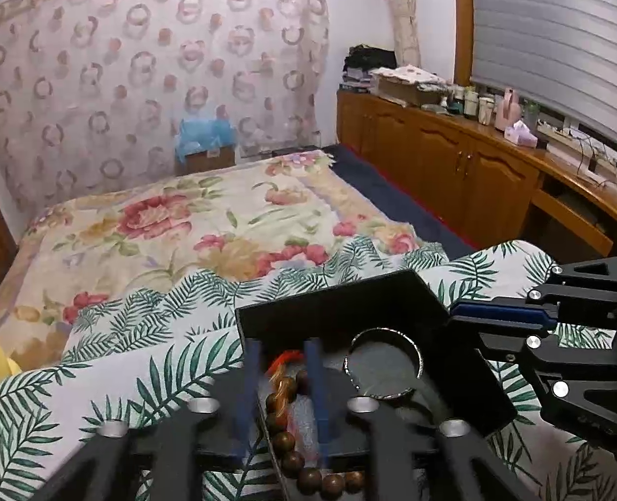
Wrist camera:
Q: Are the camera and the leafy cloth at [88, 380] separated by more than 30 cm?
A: no
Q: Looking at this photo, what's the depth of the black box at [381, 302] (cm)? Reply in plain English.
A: 21.2 cm or so.
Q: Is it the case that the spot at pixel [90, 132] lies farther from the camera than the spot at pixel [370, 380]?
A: yes
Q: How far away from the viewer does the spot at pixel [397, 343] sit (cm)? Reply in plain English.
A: I'd say 21.6 cm.
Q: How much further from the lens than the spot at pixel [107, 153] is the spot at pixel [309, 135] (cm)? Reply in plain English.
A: Something like 55.3 cm.
